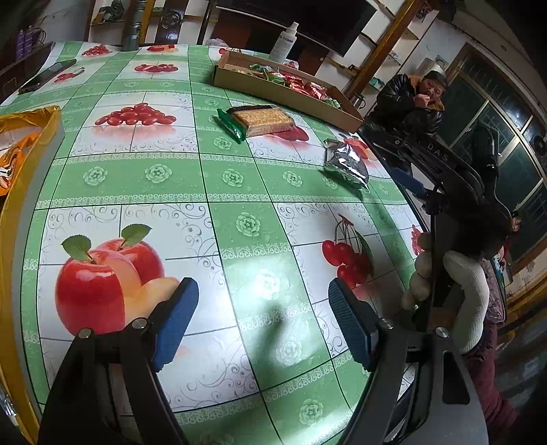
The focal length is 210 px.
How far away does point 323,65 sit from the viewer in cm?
160.0

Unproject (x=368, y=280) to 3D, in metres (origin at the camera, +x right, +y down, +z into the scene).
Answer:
(0.102, 0.055, 0.183)

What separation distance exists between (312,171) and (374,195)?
4.52 inches

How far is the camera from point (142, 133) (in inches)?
6.87

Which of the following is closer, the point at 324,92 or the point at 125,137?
the point at 125,137

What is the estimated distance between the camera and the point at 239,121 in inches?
8.69

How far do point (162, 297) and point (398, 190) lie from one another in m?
0.399

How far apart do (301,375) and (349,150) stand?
278mm

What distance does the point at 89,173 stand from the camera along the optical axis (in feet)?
0.420

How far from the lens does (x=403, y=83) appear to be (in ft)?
3.240

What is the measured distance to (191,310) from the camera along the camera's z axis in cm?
10.2

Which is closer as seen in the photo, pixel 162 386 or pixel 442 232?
pixel 162 386

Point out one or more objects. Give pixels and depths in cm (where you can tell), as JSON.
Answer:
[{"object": "spray bottle", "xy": [285, 41]}, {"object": "crumpled silver packet", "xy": [347, 164], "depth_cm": 25.0}, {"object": "orange snack bag", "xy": [21, 144]}, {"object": "phone", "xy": [48, 76]}, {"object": "green wrapper", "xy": [263, 120], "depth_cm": 23.8}, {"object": "flat cardboard tray", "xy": [284, 91], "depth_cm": 30.8}]

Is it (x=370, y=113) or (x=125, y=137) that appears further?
(x=370, y=113)

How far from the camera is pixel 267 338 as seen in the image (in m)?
0.121

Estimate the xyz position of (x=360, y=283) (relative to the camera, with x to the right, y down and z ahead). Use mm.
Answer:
(91, 55, 177)

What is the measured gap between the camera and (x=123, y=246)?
0.115 metres

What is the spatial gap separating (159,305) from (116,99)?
272 millimetres
